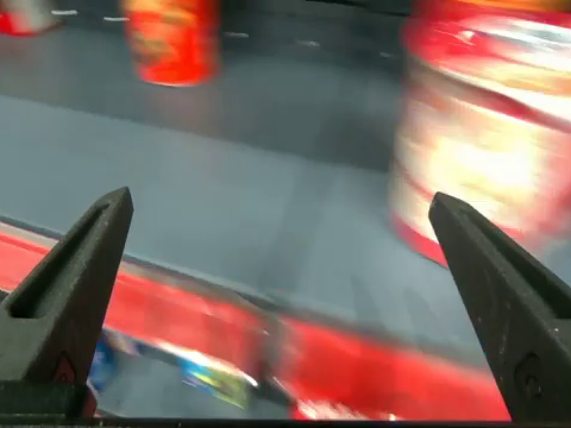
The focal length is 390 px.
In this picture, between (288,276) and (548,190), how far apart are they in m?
0.127

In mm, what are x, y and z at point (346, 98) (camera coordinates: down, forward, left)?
(-97, 328, -50)

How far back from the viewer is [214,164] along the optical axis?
26.7 centimetres

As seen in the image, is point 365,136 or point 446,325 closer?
point 446,325

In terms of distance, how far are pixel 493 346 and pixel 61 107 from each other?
1.148 ft

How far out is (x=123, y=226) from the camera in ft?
0.360

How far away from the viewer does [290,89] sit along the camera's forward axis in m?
0.338

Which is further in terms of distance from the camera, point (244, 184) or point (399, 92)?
point (399, 92)

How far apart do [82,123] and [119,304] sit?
16.0 centimetres

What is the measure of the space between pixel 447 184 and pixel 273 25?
0.295 metres

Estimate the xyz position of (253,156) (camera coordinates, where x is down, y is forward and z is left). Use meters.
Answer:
(-0.041, 0.274, 0.023)

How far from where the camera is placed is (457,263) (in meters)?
0.111

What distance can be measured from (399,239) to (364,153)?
77mm

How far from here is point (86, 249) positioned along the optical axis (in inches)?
3.50

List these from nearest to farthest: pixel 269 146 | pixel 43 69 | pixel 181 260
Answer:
pixel 181 260, pixel 269 146, pixel 43 69

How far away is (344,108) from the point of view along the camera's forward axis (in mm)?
317

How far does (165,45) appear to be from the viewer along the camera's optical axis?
1.074 feet

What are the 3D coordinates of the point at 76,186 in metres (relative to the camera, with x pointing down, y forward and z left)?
(-0.019, 0.250, 0.140)

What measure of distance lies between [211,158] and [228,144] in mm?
20

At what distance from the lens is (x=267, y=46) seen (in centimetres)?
39.6

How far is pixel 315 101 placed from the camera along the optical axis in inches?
12.77

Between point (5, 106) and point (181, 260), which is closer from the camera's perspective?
point (181, 260)

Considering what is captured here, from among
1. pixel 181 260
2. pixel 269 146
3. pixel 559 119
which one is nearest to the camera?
pixel 559 119
